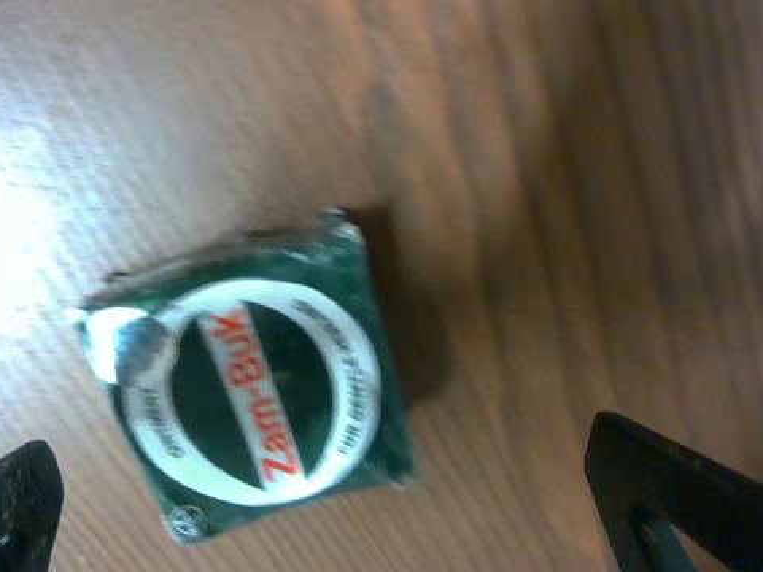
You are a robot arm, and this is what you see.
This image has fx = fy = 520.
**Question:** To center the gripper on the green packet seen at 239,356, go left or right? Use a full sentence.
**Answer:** Aligning the TCP with the green packet seen at 239,356 requires a shift to the left.

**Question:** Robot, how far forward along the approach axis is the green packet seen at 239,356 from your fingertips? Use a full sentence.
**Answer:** In the pointing direction, the distance still to close between the jaws and the green packet seen at 239,356 is 0.8 in.

